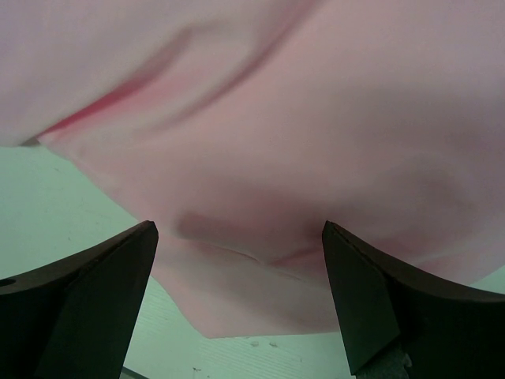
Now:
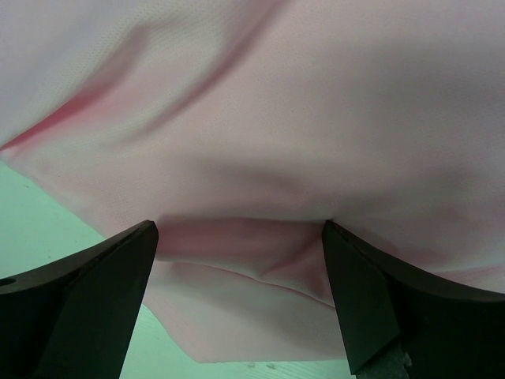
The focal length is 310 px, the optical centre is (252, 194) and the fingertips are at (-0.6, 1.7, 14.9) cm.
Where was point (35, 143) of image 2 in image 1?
[76, 126]
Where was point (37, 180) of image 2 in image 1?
[75, 162]
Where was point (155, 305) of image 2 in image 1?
[169, 284]
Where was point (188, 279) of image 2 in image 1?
[202, 257]
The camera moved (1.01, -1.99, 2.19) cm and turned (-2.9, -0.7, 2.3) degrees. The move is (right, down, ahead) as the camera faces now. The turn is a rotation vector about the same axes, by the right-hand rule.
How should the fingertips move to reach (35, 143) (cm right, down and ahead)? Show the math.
In image 1: (76, 126)
Lens distortion: small
Corrected for the turn = (76, 126) rotated by (2.9, 0.7, -2.3) degrees = (76, 117)
Shift in x = 76 - 35 = 41 px
Pixels from centre = 76 - 252 = -176 px
Depth = (focal length * move right - pixels from centre * move ahead) / shift = (310 * 1.01 - (-176) * 2.19) / 41 = (313.1 - (-385.44)) / 41 = 698.54 / 41 = 17.0 cm
Right of the camera ≈ -12.1 cm
Down from the camera ≈ -2.8 cm
From the fingertips = (right, down, depth) - fingertips = (-12.1, -2.8, 17.0) - (-0.6, 1.7, 14.9) = (-11.5, -4.5, 2.1) cm
Is that point where the fingertips would close? no
